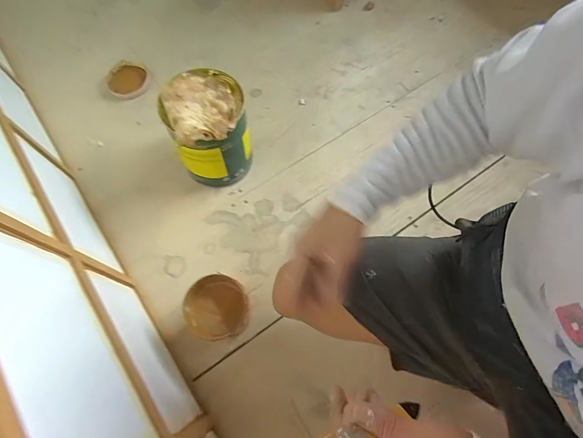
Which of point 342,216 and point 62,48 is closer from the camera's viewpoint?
point 342,216

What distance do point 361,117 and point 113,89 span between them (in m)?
0.660

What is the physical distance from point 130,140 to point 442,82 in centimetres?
82.6

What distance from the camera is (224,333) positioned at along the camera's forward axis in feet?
1.858

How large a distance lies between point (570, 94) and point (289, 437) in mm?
663

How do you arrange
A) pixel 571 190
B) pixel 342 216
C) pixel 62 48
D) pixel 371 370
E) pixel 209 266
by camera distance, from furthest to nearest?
pixel 62 48 → pixel 209 266 → pixel 371 370 → pixel 342 216 → pixel 571 190

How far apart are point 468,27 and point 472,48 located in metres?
0.150

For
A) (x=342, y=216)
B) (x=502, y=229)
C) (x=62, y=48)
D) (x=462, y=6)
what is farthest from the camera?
(x=462, y=6)

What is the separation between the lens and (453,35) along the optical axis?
1.010 m

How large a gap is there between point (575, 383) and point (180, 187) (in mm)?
763

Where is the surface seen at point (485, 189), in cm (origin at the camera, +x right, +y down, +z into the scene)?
(46.1, -6.9, 81.2)

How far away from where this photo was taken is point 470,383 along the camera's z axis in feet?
1.539

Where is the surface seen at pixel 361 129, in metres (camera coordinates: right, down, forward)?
(0.174, -0.221, 0.844)

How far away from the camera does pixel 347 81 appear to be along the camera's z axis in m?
0.931

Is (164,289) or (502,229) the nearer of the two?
(502,229)

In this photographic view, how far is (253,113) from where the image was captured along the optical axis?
89.1 cm

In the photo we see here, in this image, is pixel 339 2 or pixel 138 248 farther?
pixel 339 2

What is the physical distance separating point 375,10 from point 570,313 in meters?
1.033

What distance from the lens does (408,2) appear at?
1.012m

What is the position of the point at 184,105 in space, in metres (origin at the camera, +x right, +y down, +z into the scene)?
(-0.196, -0.208, 0.626)

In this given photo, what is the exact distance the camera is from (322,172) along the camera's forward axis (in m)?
0.819

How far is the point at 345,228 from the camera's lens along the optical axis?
36.2cm

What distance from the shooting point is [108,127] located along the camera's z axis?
851 millimetres
